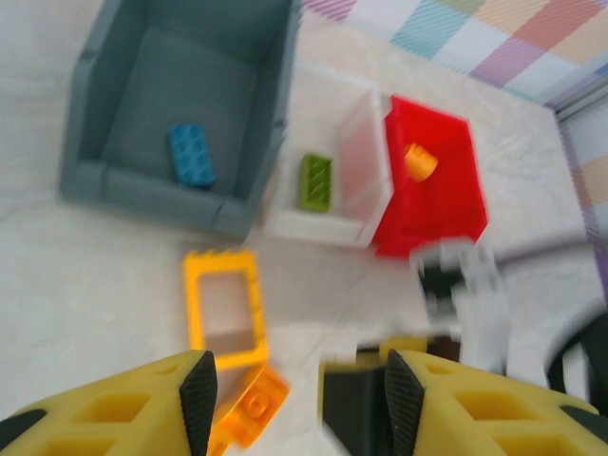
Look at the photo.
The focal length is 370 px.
Q1. Is it necessary for the blue brick near 192,155 to move right to become aligned with the motionless gripper?
a: Yes
b: No
A1. a

Q2. Is the orange brick near 419,161 located right of the jaws in this frame?
a: No
b: Yes
A2. b

Q3. Find the orange brick near 419,161 in the image. Is the green brick near 316,181 to the right or left of it?
a: left
b: right
A3. a

Q4. Would the gripper's fingertips pass the green brick near 316,181 on a forward move of 60 cm?
a: Yes
b: No
A4. a

